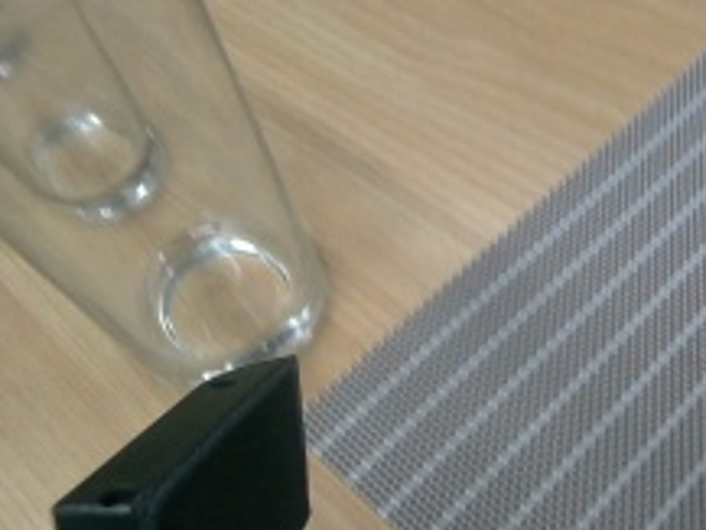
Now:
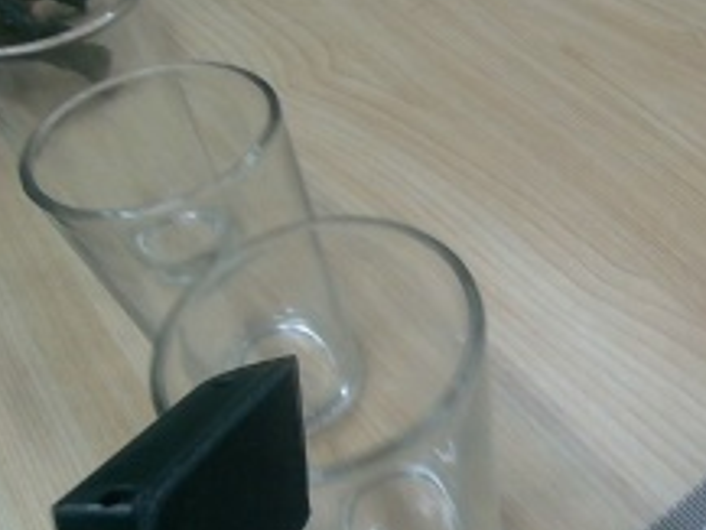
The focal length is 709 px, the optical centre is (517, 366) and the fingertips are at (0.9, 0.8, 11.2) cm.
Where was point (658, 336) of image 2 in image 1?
[485, 86]
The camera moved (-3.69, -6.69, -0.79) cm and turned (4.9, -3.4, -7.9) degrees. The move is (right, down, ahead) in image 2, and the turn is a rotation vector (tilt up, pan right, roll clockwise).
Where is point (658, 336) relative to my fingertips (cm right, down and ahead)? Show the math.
Match in image 1: (485, 86)
Lens distortion: small
Corrected for the turn = (485, 86) rotated by (-4.9, 3.4, 7.9) degrees = (561, 155)
Disparity in y = 155 − 336 = -181 px
Pixels from centre = 155 − 366 = -211 px
Depth = (focal length × move down − pixels from centre × move ahead) / disparity = (709 × (-6.69) − (-211) × (-0.79)) / (-181) = (-4743.21 − 166.69) / (-181) = -4909.9 / (-181) = 27.1 cm
Right of the camera = (x − centre x) × depth / focal length = (658 − 517) × 27.1 / 709 = 5.4 cm
Down from the camera = (y − centre y) × depth / focal length = (336 − 366) × 27.1 / 709 = -1.1 cm
Offset = (right, down, depth) − fingertips = (5.4, -1.1, 27.1) − (0.9, 0.8, 11.2) = (4.5, -1.9, 15.9) cm
Between the fingers? no
